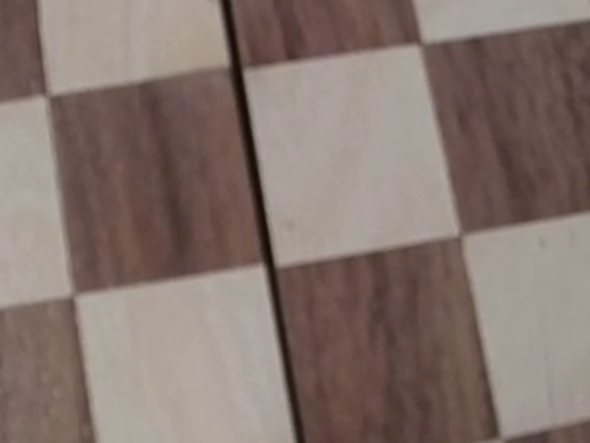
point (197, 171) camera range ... 15 cm
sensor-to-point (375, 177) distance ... 16 cm
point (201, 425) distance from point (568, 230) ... 6 cm
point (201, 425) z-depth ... 15 cm
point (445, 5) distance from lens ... 16 cm
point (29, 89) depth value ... 16 cm
